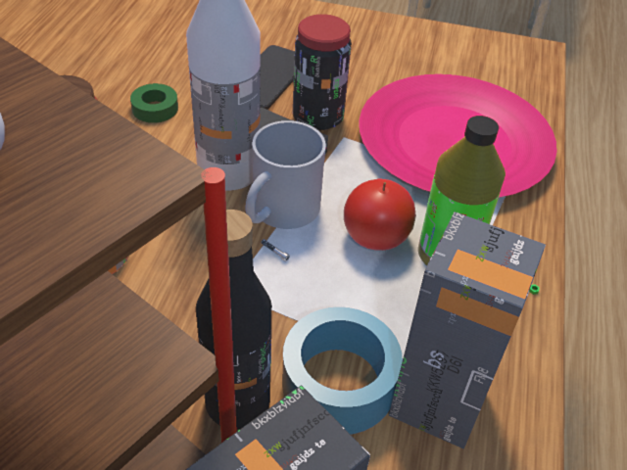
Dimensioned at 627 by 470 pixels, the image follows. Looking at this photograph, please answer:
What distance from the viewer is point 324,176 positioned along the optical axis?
2.940 feet

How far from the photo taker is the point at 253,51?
0.755m

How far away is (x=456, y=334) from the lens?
55.8 centimetres

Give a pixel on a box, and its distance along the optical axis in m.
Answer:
[462,326], 0.548 m

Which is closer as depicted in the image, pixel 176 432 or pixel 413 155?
pixel 176 432

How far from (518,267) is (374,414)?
20.2 cm

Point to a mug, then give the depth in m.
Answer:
(286, 185), 0.784 m

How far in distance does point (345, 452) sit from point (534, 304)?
431 millimetres

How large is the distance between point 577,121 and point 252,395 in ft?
6.207

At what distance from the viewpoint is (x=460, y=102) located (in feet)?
3.299

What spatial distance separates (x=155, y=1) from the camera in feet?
3.810

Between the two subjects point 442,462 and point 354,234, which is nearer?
point 442,462

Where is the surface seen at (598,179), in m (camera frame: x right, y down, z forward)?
(0.795, -0.155, 2.062)

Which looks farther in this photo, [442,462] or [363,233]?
[363,233]

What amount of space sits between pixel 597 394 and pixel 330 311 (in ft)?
3.594

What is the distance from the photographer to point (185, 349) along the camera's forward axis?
0.497 meters

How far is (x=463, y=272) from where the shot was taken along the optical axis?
527 millimetres

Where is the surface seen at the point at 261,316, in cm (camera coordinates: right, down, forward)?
(-4.0, 6.2, 56.3)

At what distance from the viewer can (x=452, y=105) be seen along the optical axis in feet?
3.292
